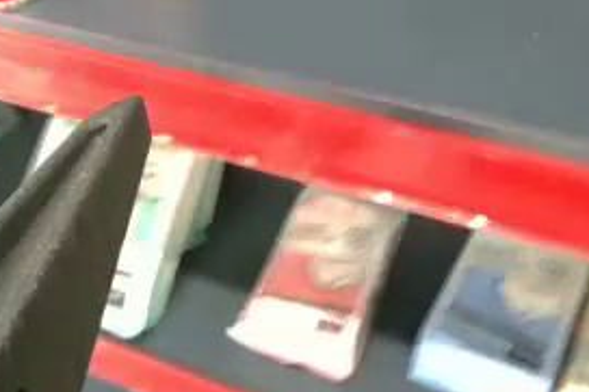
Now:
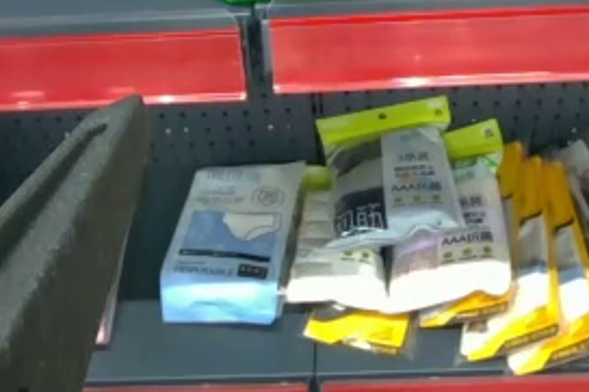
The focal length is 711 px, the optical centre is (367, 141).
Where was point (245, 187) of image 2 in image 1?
[531, 252]
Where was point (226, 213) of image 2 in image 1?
[505, 278]
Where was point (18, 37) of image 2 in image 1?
[414, 126]
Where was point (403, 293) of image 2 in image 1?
out of view
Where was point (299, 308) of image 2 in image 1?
out of view
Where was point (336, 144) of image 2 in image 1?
out of view
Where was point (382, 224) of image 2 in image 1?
out of view
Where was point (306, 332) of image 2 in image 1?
out of view
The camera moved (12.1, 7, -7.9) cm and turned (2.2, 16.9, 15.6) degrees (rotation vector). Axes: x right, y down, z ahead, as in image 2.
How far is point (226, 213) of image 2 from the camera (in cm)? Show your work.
In image 1: (505, 278)
Lens distortion: small
Corrected for the turn = (505, 278) rotated by (-2.2, -16.9, -15.6) degrees = (331, 290)
Disparity in x = 331 - 226 = 105 px
Pixels from centre = 331 - 367 = -36 px
Depth = (focal length · move right - pixels from centre · move ahead) / disparity = (711 · 12.1 - (-36) · (-7.9)) / 105 = (8603.1 - 284.4) / 105 = 8318.7 / 105 = 79.2 cm
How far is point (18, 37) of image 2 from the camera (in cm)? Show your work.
In image 1: (414, 126)
Lens distortion: small
Corrected for the turn = (414, 126) rotated by (-2.2, -16.9, -15.6) degrees = (202, 170)
Disparity in x = 202 - 18 = 184 px
Pixels from centre = 202 - 367 = -165 px
Depth = (focal length · move right - pixels from centre · move ahead) / disparity = (711 · 12.1 - (-165) · (-7.9)) / 184 = (8603.1 - 1303.5) / 184 = 7299.6 / 184 = 39.7 cm
